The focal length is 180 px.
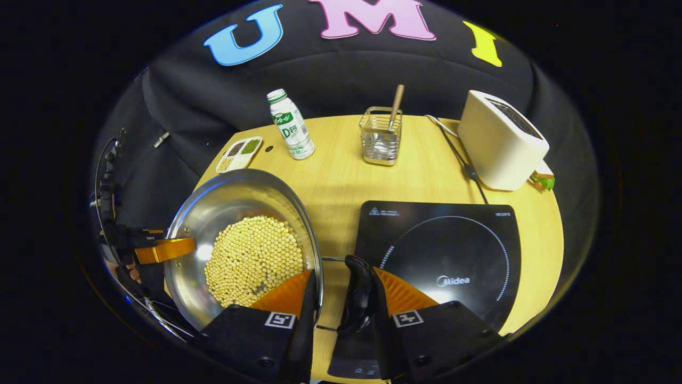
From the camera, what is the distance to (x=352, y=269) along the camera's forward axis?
12.4 centimetres

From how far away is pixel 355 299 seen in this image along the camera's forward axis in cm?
9.8

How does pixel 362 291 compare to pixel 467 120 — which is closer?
pixel 362 291

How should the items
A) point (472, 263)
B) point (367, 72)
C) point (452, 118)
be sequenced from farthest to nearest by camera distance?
1. point (452, 118)
2. point (367, 72)
3. point (472, 263)

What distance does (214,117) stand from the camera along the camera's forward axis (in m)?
0.50

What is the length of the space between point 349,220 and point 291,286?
0.21 meters

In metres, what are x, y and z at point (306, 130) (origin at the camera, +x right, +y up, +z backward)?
(-0.084, 0.176, -0.375)

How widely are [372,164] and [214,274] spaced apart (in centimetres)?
39.1

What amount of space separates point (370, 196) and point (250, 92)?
623mm

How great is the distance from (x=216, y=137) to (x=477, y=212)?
93.5 cm

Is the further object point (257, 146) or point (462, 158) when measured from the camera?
point (257, 146)

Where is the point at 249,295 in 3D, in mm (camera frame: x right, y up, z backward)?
(-120, -145, -163)

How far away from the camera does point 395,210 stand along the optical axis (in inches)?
9.62

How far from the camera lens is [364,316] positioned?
0.09 meters

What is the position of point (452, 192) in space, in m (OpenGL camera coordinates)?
(0.220, 0.009, -0.290)

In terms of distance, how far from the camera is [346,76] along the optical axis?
45.8cm

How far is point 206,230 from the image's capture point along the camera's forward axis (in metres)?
0.21

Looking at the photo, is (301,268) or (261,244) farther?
(261,244)

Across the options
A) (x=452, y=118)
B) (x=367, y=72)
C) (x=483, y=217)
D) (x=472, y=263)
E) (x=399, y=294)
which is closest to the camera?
(x=399, y=294)

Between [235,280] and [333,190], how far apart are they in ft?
0.86

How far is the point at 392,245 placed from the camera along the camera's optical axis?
215 millimetres

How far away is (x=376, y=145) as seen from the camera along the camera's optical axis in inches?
12.63

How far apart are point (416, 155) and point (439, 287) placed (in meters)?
0.32
